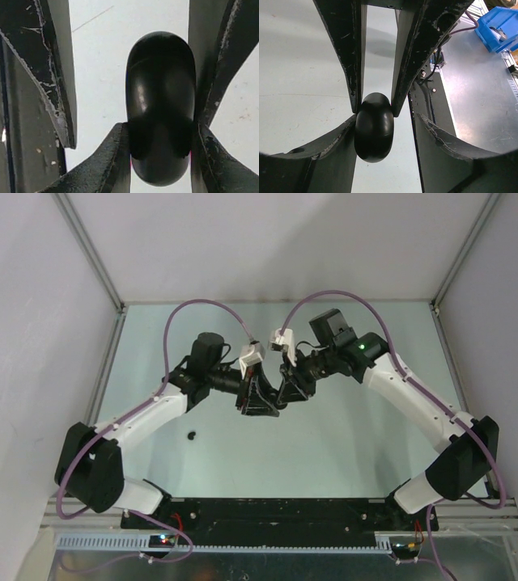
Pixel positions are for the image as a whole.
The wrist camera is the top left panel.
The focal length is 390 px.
The glossy black rounded charging case @ (161,106) is roughly 2.3 cm across.
The longest visible dimension of the glossy black rounded charging case @ (161,106) is 6.0 cm.
Seen from the camera, the glossy black rounded charging case @ (161,106) lies at a depth of 12.9 cm.
